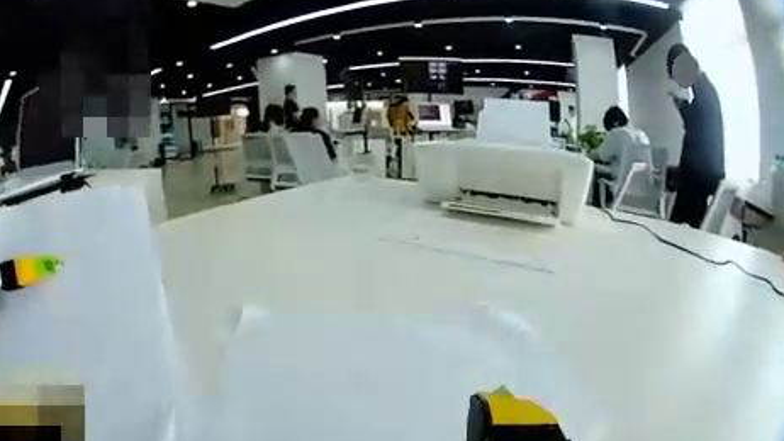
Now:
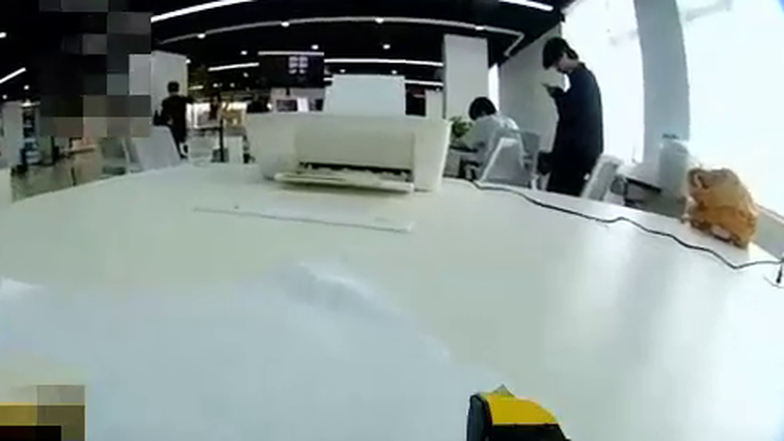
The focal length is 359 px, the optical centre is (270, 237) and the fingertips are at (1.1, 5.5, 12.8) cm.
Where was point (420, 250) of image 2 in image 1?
[565, 291]
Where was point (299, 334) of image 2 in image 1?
[484, 364]
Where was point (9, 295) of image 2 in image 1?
[249, 320]
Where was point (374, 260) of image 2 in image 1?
[531, 300]
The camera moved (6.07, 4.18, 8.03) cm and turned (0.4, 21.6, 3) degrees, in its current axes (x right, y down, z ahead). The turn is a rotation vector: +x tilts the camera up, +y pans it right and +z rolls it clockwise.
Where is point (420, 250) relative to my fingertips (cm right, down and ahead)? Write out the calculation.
Same point in image 1: (565, 291)
Lens distortion: too large to triangulate
Depth ≈ 34.4 cm
Right of the camera ≈ 15.2 cm
Down from the camera ≈ 1.3 cm
Offset = (right, down, depth) - fingertips = (15.2, 1.3, 34.4) - (1.1, 5.5, 12.8) = (14.1, -4.2, 21.6) cm
Between the fingers? no
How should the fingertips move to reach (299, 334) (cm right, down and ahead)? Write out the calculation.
Same point in image 1: (484, 364)
Lens distortion: too large to triangulate
Depth ≈ 20.4 cm
Right of the camera ≈ 1.7 cm
Down from the camera ≈ 5.7 cm
Offset = (right, down, depth) - fingertips = (1.7, 5.7, 20.4) - (1.1, 5.5, 12.8) = (0.6, 0.2, 7.6) cm
Between the fingers? no
